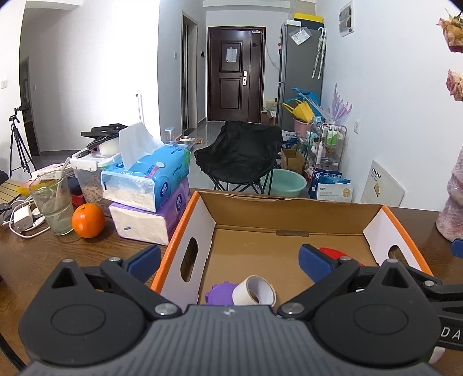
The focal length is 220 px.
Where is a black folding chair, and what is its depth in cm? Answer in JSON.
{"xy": [240, 156], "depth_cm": 156.5}
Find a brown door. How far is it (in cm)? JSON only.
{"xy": [236, 72], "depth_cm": 390.3}
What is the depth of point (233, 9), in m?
3.13
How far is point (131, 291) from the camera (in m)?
0.07
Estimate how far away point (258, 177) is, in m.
1.33
